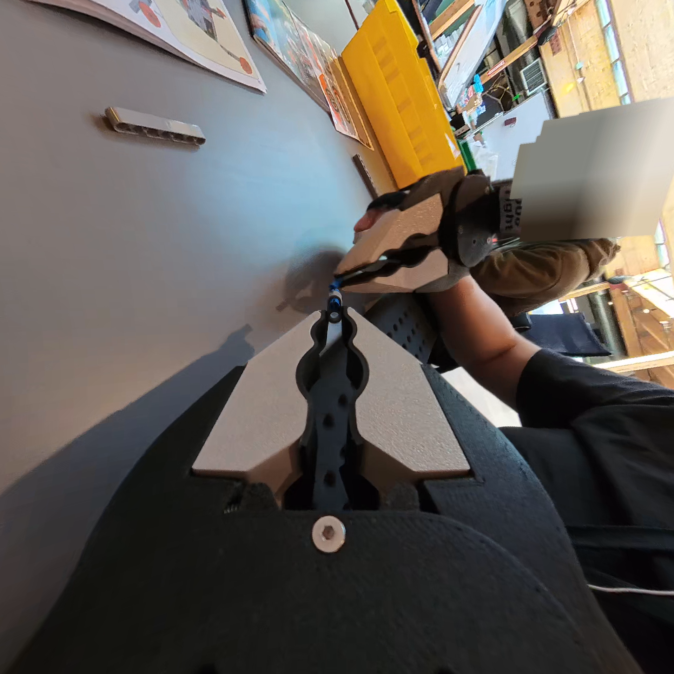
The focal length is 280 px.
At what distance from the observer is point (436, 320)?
39.6cm

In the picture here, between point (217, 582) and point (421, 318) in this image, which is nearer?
point (217, 582)

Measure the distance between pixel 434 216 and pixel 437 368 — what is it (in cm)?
87.0

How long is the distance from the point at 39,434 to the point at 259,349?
0.100 metres

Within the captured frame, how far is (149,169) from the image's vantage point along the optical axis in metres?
0.153

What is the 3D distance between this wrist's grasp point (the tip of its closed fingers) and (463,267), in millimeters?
157

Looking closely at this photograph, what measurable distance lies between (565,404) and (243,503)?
39.0cm

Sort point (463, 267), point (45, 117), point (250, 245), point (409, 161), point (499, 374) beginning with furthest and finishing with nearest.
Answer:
point (409, 161), point (499, 374), point (463, 267), point (250, 245), point (45, 117)

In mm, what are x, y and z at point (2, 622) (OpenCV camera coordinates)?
(-94, 80, 79)

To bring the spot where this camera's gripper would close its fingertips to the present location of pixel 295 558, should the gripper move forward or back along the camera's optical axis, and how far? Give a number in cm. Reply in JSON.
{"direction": "back", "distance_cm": 10.5}

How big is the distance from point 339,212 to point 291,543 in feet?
1.049

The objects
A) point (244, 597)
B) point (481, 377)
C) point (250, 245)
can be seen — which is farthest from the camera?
point (481, 377)

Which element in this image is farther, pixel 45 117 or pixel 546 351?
pixel 546 351

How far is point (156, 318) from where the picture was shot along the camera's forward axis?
0.135 m

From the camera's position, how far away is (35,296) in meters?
0.104

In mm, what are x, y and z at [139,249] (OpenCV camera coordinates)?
(-96, -43, 137)

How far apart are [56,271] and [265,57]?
315 mm

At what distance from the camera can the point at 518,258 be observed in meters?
0.912

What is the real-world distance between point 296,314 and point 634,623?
29.3 centimetres

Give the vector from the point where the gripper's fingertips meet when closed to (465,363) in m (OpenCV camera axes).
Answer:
(0.190, 0.054, 0.266)

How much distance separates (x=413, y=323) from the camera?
1.106 feet

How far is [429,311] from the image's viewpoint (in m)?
0.391

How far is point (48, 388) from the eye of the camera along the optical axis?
0.327ft

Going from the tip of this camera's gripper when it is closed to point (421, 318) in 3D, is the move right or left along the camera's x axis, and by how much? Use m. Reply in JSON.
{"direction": "right", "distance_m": 0.107}

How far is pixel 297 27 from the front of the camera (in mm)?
368

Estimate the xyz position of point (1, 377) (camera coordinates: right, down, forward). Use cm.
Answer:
(-10.9, 1.3, 9.2)

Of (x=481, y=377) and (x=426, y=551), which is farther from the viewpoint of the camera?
(x=481, y=377)
